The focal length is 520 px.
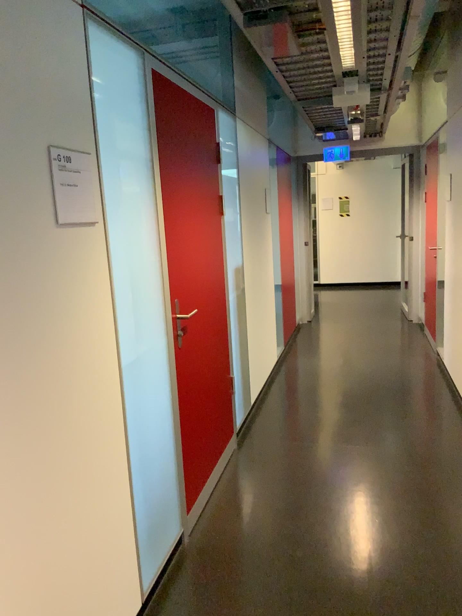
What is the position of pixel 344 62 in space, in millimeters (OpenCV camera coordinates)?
(585, -1223, 2646)

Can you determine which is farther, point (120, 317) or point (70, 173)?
point (120, 317)

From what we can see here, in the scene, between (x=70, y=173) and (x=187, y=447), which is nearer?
(x=70, y=173)

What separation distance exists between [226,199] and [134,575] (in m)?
2.25

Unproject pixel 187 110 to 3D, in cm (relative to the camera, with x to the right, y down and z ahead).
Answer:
(-21, -95, 257)

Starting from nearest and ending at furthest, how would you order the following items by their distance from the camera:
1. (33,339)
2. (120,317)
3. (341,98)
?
1. (33,339)
2. (120,317)
3. (341,98)

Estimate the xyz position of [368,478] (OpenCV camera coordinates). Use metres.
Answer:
(0.77, 0.99, 2.88)

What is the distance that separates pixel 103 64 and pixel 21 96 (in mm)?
536

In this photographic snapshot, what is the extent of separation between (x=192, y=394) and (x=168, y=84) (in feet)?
4.78

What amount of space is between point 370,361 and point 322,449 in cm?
193

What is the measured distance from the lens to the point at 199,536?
2.42 meters

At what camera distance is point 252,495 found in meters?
2.76

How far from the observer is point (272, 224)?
4930mm

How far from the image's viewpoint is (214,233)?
2998 millimetres

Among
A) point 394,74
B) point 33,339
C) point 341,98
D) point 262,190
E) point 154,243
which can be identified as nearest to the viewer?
point 33,339

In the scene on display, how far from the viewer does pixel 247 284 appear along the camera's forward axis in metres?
3.85

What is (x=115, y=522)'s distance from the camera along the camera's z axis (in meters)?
1.73

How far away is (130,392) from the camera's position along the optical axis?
1851 millimetres

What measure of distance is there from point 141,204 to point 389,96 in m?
2.47

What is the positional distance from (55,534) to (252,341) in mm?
2699

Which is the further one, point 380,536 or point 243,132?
point 243,132

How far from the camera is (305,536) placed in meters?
2.40

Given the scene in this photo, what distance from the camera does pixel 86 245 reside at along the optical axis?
5.19 ft
